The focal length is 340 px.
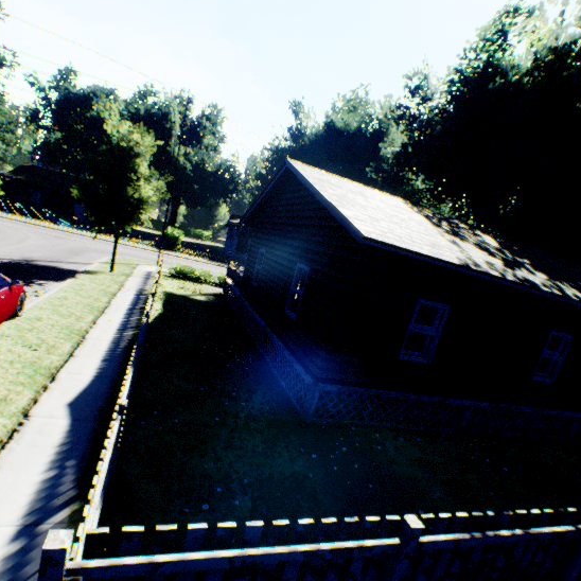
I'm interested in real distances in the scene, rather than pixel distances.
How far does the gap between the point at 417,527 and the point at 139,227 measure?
2921 inches

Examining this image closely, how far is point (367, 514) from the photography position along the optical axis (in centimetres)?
552

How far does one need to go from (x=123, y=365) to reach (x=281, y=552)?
680 centimetres

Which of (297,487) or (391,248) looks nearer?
(297,487)

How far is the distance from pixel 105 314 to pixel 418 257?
34.0ft

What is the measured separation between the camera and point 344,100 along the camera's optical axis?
72455 mm

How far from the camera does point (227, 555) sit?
2.71 m

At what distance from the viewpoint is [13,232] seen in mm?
23680

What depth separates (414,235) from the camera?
7725 mm

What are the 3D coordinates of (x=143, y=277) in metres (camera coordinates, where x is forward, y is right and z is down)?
(19.84, -8.61, -0.73)

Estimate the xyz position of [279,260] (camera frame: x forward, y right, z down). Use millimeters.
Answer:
(12210, -397, -1051)

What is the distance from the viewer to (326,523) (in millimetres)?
3036

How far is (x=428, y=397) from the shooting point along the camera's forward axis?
8976 mm

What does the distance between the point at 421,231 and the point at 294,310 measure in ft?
30.3

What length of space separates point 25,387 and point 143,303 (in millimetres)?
8107

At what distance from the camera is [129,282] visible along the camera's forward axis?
17535 millimetres

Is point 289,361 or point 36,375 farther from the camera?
point 289,361

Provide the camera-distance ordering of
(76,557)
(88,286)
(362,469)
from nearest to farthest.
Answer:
1. (76,557)
2. (362,469)
3. (88,286)

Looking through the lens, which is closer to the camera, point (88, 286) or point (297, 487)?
point (297, 487)

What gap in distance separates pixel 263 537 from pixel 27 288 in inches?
507

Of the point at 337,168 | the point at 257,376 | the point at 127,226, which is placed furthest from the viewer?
the point at 337,168

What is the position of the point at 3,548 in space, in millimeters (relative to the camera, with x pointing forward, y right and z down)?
(3450, -3087, 2783)

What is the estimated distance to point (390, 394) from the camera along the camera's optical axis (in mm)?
8532
